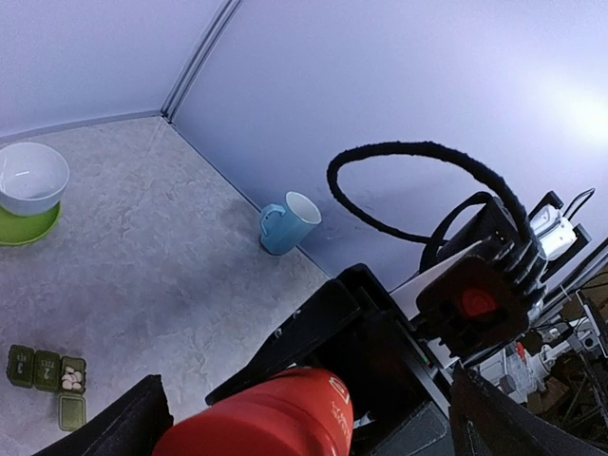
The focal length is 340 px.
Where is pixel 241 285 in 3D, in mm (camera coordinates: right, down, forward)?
(-106, 95, 552)

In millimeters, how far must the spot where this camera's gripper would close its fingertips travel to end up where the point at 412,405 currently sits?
75

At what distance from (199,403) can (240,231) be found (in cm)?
35.8

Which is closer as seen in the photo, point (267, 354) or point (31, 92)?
point (267, 354)

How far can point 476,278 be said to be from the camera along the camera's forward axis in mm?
103

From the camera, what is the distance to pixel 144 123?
0.688 metres

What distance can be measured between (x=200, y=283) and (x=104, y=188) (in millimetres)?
233

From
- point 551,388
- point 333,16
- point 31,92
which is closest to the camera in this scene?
point 31,92

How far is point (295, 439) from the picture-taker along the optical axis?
0.072 metres

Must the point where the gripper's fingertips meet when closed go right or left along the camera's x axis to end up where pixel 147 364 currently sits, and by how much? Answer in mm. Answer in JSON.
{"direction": "left", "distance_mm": 192}

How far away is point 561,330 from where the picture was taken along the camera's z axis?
2.104 feet

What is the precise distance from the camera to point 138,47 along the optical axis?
1.842ft

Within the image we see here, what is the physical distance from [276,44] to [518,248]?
725 millimetres

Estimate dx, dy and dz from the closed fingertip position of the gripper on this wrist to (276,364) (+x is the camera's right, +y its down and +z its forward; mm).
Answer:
(-13, 7, 41)

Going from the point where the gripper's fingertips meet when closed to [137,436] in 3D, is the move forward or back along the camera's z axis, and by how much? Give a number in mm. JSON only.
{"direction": "back", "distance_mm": 21}

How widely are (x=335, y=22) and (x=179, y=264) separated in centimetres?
56.8

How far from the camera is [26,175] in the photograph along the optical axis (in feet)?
1.164

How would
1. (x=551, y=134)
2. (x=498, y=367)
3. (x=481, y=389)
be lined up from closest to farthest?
(x=481, y=389)
(x=551, y=134)
(x=498, y=367)

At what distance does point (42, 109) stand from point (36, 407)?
0.511 meters

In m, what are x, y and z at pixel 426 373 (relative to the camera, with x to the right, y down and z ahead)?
(0.059, 0.071, 0.146)

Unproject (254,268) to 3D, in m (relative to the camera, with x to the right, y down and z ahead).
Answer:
(-0.092, 0.072, 0.602)

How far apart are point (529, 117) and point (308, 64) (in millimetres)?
477

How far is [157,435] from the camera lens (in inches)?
3.35

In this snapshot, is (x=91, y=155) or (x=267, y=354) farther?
(x=91, y=155)

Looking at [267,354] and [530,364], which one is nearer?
[267,354]

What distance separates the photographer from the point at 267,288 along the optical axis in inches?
23.10

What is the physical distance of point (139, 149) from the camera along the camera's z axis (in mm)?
617
